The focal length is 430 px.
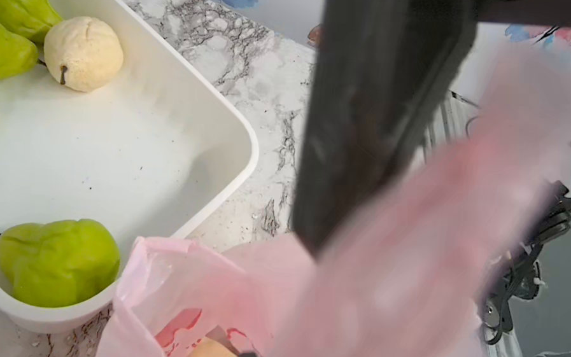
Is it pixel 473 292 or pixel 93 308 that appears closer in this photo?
pixel 473 292

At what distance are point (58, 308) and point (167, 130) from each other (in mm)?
221

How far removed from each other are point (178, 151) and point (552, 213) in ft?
1.22

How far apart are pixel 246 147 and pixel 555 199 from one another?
292 mm

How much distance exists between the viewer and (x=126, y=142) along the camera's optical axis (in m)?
0.43

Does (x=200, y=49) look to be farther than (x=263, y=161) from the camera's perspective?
Yes

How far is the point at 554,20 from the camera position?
0.245 feet

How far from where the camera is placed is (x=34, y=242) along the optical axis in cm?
29.4

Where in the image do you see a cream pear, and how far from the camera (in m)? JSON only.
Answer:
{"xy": [83, 54], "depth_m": 0.386}

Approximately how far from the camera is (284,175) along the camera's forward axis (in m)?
0.50

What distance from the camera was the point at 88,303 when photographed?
0.27 metres

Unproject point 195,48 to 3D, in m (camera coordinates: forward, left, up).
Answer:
(0.552, 0.121, 0.164)

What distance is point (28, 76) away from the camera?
1.363 feet

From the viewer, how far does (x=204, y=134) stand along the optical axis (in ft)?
1.44

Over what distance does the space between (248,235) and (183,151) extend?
10.7cm

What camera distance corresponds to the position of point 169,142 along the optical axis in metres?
0.45

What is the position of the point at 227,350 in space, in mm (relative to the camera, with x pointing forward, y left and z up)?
(166, 22, -59)

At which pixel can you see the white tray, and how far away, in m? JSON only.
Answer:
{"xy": [172, 107], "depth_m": 0.443}
